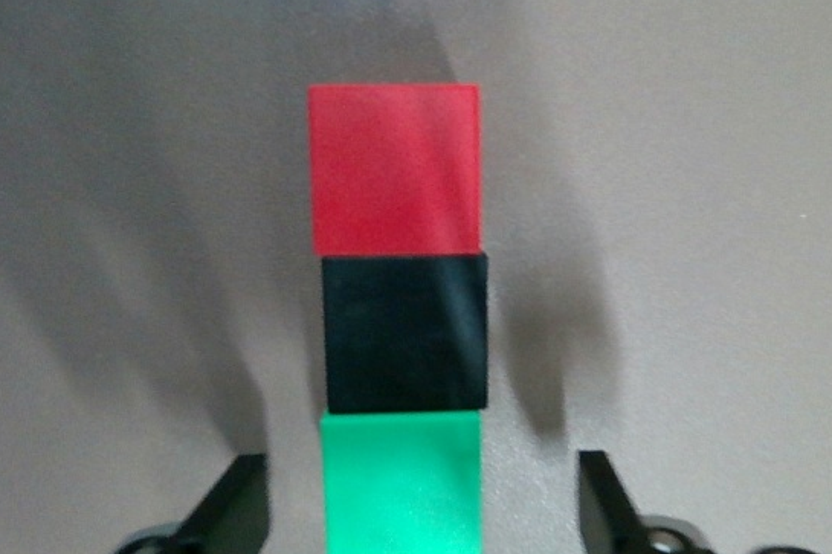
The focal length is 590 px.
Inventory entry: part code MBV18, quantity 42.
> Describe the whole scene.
Three cubes, one red, one black and one green, are lined up in a column against a plain grey surface. Two dark gripper fingers reach in at the bottom, one on each side of the green cube. Soft shadows fall across the grey surface on both sides of the column.
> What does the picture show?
It shows a red, a black and a green cube in a column, with dark gripper fingers at the bottom edge.
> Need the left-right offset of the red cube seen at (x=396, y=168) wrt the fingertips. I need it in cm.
left by 0.3cm
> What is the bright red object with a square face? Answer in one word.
Cube
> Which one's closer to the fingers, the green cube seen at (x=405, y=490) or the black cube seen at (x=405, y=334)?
the green cube
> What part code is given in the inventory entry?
MBV18
